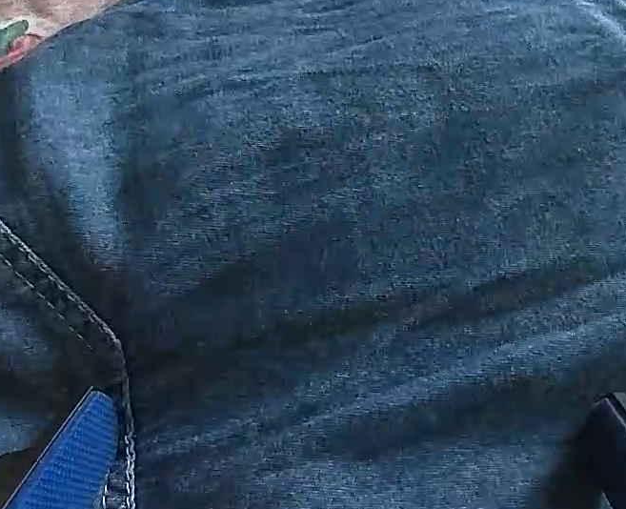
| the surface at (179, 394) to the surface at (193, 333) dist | 0.5 in |
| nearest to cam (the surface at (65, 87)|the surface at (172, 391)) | the surface at (172, 391) |
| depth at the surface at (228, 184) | 4.6 in |
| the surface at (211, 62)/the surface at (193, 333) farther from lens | the surface at (211, 62) |
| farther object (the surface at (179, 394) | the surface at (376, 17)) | the surface at (376, 17) |
